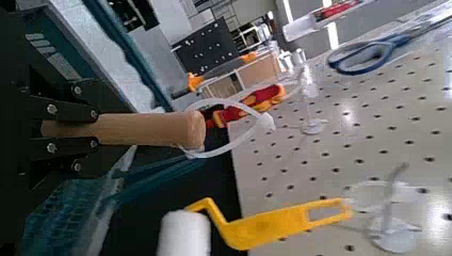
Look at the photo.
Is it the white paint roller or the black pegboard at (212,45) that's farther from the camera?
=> The black pegboard is further away.
